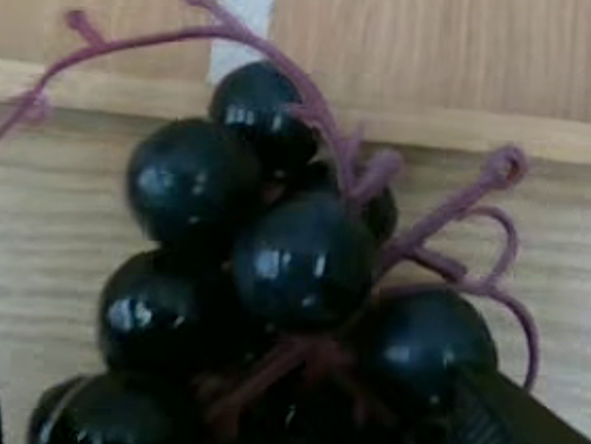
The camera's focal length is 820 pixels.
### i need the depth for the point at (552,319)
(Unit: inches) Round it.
I'd say 6 inches.

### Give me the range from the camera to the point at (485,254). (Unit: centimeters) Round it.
Looks like 16 centimeters.

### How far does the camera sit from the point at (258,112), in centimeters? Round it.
Estimated at 13 centimeters.

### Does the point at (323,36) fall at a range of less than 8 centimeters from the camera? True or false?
false

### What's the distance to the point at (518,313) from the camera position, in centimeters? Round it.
Depth: 16 centimeters.

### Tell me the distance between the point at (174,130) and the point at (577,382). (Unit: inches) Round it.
It's about 4 inches.

